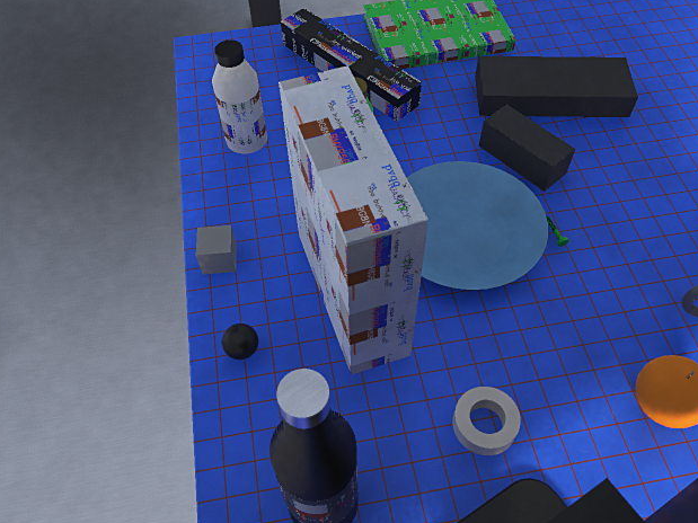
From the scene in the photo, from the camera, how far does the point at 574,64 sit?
0.83 meters

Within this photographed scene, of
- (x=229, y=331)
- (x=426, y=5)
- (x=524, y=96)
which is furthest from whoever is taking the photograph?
(x=426, y=5)

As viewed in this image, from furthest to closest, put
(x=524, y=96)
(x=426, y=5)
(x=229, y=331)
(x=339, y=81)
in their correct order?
(x=426, y=5) > (x=524, y=96) > (x=229, y=331) > (x=339, y=81)

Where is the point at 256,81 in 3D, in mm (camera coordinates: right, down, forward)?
(-103, -201, 739)

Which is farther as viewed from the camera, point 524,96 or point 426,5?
point 426,5

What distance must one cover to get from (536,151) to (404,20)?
30.6 centimetres

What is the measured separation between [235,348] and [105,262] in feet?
4.34

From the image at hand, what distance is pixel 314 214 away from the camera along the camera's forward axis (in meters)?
0.57

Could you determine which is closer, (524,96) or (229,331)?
(229,331)

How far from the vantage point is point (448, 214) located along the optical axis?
739mm

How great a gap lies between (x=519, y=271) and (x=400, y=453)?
22.3 cm

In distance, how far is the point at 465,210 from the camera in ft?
2.44

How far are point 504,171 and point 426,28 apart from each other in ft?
0.91

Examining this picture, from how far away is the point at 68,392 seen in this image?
159.6 centimetres

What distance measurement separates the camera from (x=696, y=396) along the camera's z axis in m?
0.56

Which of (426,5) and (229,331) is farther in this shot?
(426,5)

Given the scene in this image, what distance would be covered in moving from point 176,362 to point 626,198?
119.9cm

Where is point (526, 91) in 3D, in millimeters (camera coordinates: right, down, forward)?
(216, -207, 808)

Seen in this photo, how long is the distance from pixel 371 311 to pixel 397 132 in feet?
1.12

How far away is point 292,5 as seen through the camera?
8.102 ft

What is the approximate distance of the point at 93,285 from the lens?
1771mm

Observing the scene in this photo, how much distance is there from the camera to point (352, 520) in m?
0.55

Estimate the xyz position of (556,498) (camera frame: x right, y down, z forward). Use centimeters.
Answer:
(17.5, 20.0, 55.5)
